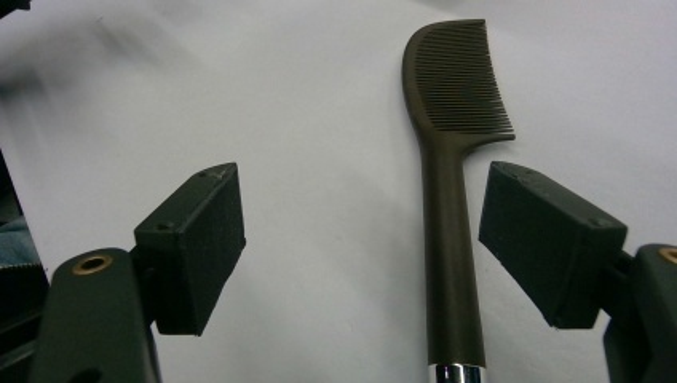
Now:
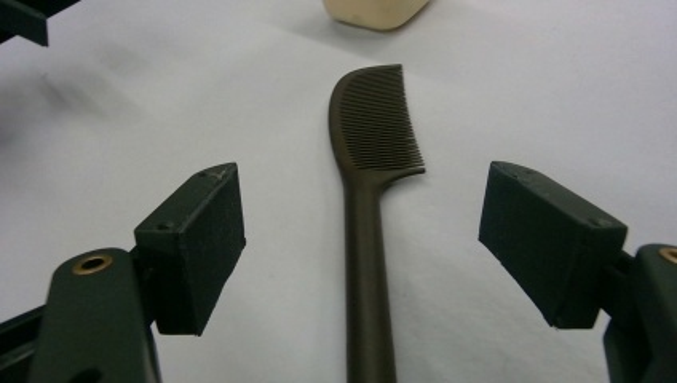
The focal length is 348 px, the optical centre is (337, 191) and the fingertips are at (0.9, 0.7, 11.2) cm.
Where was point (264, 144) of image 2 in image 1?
[329, 99]
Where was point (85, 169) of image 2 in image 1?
[141, 116]
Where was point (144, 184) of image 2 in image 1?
[202, 133]
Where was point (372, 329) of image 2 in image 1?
[459, 303]
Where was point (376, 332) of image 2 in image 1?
[463, 307]
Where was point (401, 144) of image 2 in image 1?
[486, 107]
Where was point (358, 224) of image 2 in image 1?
[440, 189]
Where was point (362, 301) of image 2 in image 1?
[447, 272]
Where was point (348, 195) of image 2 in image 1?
[427, 158]
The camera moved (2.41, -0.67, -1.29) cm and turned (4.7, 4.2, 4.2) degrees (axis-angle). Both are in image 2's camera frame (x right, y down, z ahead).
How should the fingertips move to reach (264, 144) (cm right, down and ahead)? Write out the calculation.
Same point in image 1: (329, 99)
Lens distortion: small
Corrected for the turn = (329, 99) rotated by (-4.7, -4.2, -4.2) degrees = (298, 130)
Disparity in x = 298 − 264 = 34 px
Pixels from centre = 298 − 337 = -39 px
Depth = (focal length × move right − pixels from centre × move ahead) / disparity = (348 × 2.41 − (-39) × (-1.29)) / 34 = (838.68 − 50.31) / 34 = 788.37 / 34 = 23.2 cm
Right of the camera = (x − centre x) × depth / focal length = (264 − 337) × 23.2 / 348 = -4.9 cm
Down from the camera = (y − centre y) × depth / focal length = (144 − 191) × 23.2 / 348 = -3.1 cm
From the fingertips = (right, down, depth) − fingertips = (-4.9, -3.1, 23.2) − (0.9, 0.7, 11.2) = (-5.8, -3.8, 12.0) cm
Between the fingers? no
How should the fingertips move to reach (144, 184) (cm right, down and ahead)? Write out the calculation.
Same point in image 1: (202, 133)
Lens distortion: small
Corrected for the turn = (202, 133) rotated by (-4.7, -4.2, -4.2) degrees = (170, 172)
Disparity in x = 170 − 144 = 26 px
Pixels from centre = 170 − 337 = -167 px
Depth = (focal length × move right − pixels from centre × move ahead) / disparity = (348 × 2.41 − (-167) × (-1.29)) / 26 = (838.68 − 215.43) / 26 = 623.25 / 26 = 24.0 cm
Right of the camera = (x − centre x) × depth / focal length = (144 − 337) × 24.0 / 348 = -13.3 cm
Down from the camera = (y − centre y) × depth / focal length = (184 − 191) × 24.0 / 348 = -0.5 cm
From the fingertips = (right, down, depth) − fingertips = (-13.3, -0.5, 24.0) − (0.9, 0.7, 11.2) = (-14.2, -1.2, 12.8) cm
Between the fingers? no
